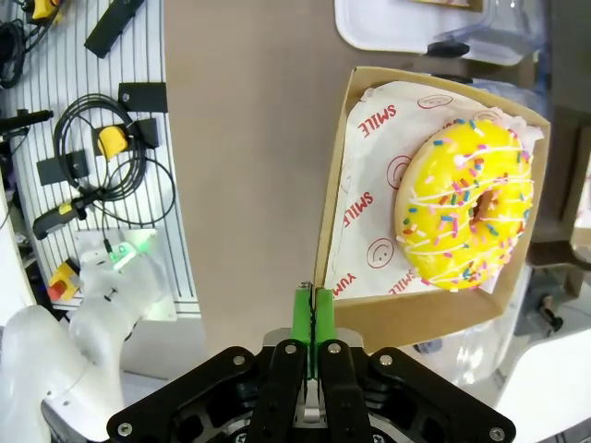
Which is at a greater distance from the camera, the spot at (476,21) or the brown cardboard box at (406,315)? Reply in plain English.
In this photo, of the spot at (476,21) and the brown cardboard box at (406,315), the more distant one is the spot at (476,21).
From where this photo was taken, how far away is the yellow sprinkled donut at (464,215)? Reply in plain English.
The camera sees the yellow sprinkled donut at (464,215) at a depth of 0.141m.
What is the distance between the camera and the spot at (343,305)? Reply in plain English.
Along the camera's viewing axis, the spot at (343,305) is 0.180m out.
Find the depth of the spot at (463,31). Reply in plain English.
The spot at (463,31) appears at a camera distance of 0.387m.
Quick check: how far is the yellow sprinkled donut at (464,215) from the brown cardboard box at (406,315)? Reply in plain English.
The 3D distance between the yellow sprinkled donut at (464,215) and the brown cardboard box at (406,315) comes to 0.070m.
For this image, is the spot at (173,192) less than 1m away from the camera?
Yep.
how far away is the spot at (220,16) from the camera in this shot
Reply in plain English.
The distance between the camera and the spot at (220,16) comes out to 0.405m.
how far apart the spot at (463,31) and the spot at (343,305)
Reply in plain English.
A straight line from the spot at (463,31) to the spot at (343,305) would be 0.450m long.
